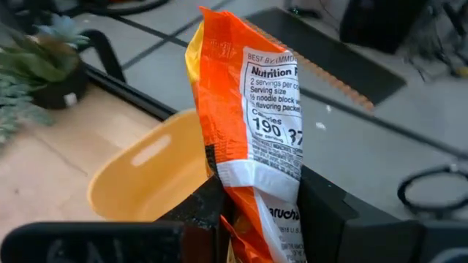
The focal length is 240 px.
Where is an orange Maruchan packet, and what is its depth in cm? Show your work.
Location: (251, 109)
Edges: (204, 139), (302, 130)
Apparent span = sqrt((302 - 204)**2 + (139 - 130)**2) = 98 px
True span ~ 3.5 cm
Distance = focal length * true span / apparent span = 240 * 3.5 / 98 = 8.6 cm
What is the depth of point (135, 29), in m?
2.104
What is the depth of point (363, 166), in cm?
126.3
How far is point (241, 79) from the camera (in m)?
0.086
